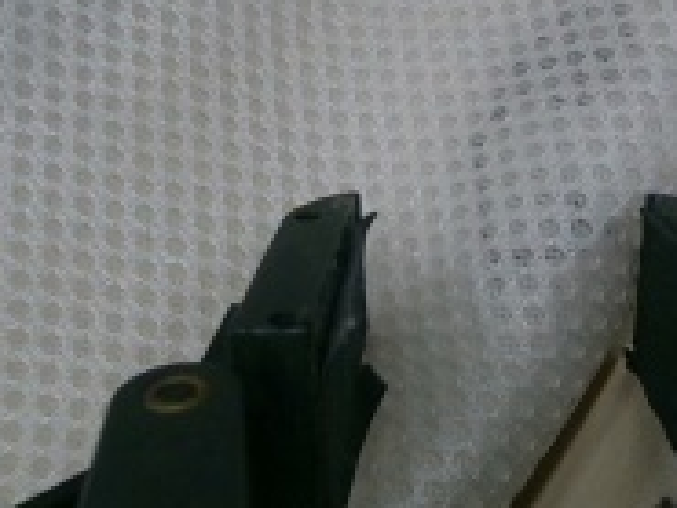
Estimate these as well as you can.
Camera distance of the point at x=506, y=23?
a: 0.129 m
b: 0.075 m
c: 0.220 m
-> a
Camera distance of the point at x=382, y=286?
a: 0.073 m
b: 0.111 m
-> b
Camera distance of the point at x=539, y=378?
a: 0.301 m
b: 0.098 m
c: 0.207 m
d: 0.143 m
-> b
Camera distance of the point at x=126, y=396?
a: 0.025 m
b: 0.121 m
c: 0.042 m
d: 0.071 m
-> d
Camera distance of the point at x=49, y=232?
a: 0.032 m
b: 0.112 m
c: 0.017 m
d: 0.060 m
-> b
